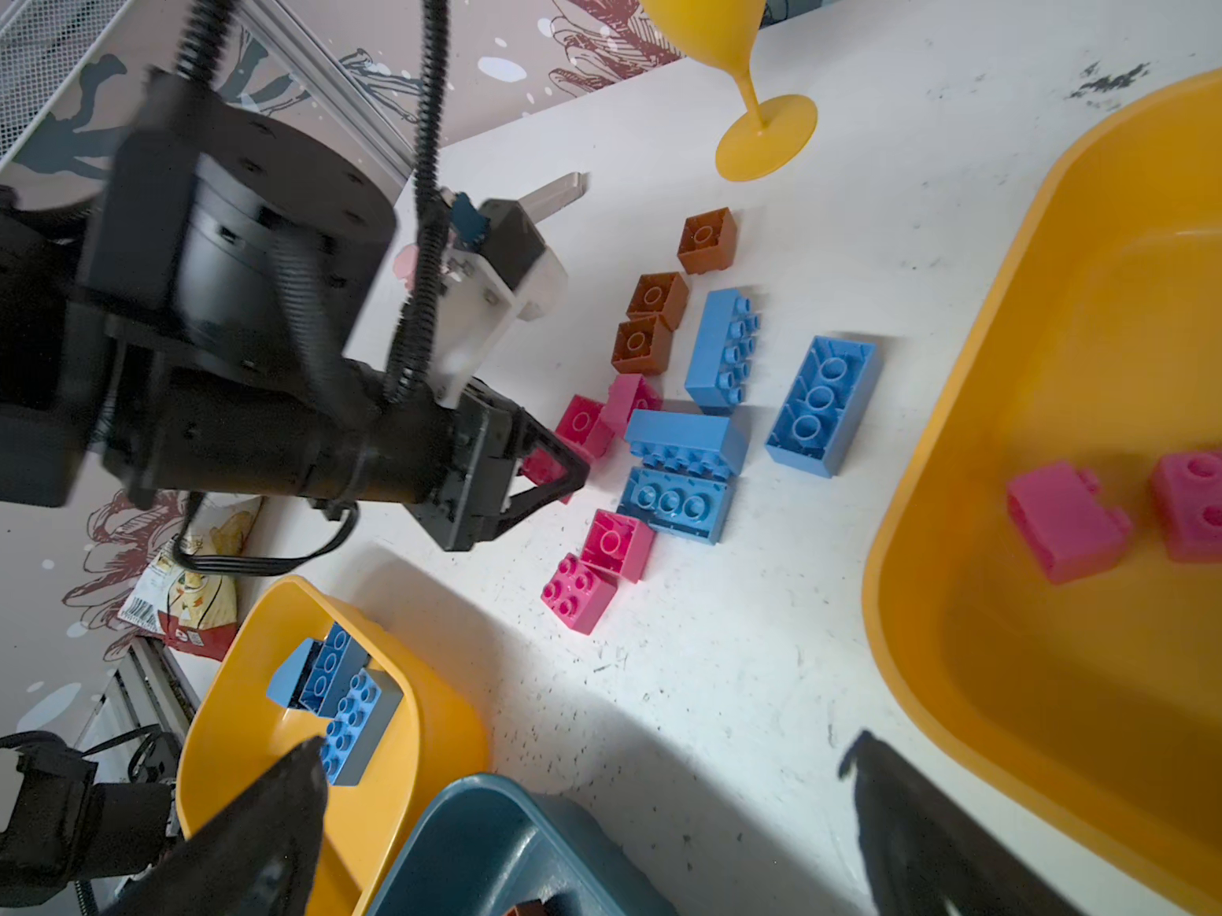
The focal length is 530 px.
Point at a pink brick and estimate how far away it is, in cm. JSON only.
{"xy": [1073, 533], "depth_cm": 18.3}
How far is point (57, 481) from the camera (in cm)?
16.0
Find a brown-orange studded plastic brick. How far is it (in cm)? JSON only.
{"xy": [711, 234], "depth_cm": 35.8}
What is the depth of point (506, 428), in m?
0.24
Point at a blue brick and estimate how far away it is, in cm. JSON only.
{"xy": [816, 424], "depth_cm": 27.0}
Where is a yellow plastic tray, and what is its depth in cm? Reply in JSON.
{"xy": [1141, 696], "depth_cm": 18.1}
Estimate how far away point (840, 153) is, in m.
0.35
